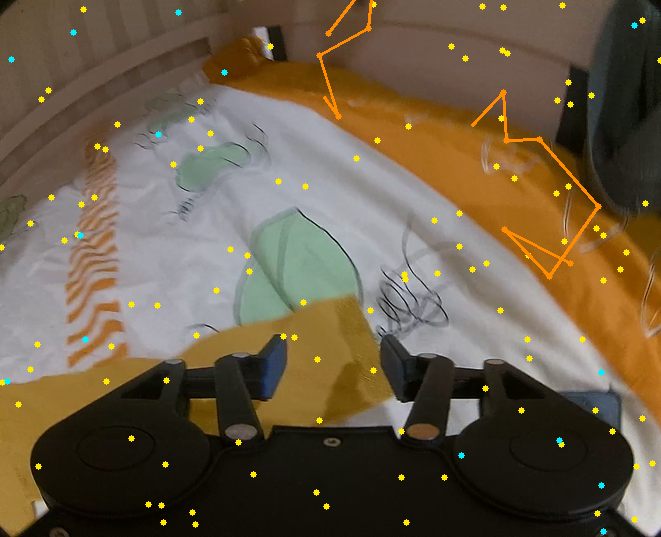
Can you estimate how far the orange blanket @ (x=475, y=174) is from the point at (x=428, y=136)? 2.6 inches.
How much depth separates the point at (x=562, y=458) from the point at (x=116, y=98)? 25.1 inches.
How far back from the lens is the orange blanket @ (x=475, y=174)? 9.1 inches.
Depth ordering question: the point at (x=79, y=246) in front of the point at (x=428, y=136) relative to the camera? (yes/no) No.
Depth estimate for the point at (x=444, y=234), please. 8.5 inches.
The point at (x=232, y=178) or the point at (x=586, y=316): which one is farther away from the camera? The point at (x=232, y=178).
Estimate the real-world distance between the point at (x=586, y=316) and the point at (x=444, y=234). 4.8 inches.
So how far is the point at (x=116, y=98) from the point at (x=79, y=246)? 27.1 inches.
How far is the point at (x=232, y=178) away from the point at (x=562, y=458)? 14.2 inches.
